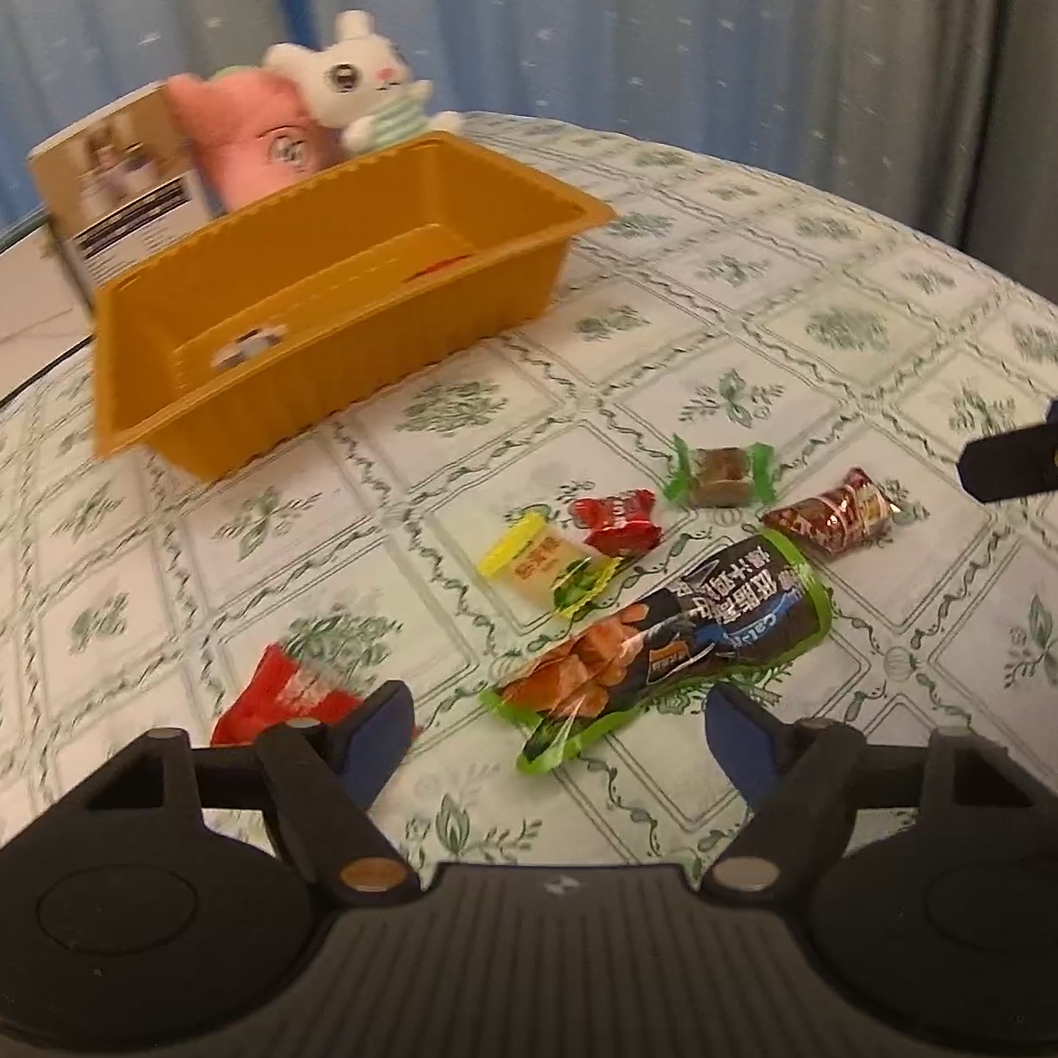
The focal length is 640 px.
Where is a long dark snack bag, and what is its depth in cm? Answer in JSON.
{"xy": [754, 604], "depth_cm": 19.1}
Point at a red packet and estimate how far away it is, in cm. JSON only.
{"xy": [286, 689], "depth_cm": 18.1}
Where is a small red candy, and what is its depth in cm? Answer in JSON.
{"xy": [621, 524], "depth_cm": 21.6}
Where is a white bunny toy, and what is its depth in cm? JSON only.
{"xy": [357, 86], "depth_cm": 42.7}
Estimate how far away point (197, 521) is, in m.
0.266
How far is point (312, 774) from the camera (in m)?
0.080
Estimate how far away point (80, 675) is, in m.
0.217
